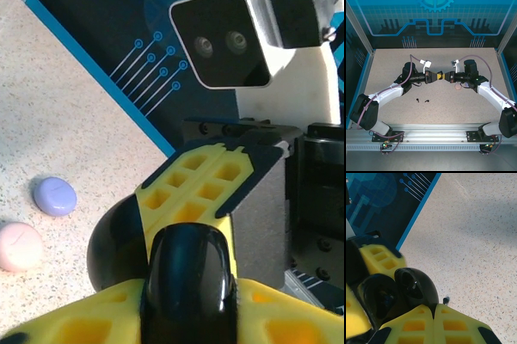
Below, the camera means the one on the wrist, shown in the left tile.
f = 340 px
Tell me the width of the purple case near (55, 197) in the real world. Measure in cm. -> 4.8 centimetres
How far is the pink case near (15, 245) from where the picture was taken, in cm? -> 31.1 centimetres
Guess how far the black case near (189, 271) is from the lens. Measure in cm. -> 7.3 centimetres
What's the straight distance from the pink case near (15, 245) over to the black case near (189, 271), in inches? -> 11.4 inches
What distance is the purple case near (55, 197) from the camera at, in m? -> 0.379 metres
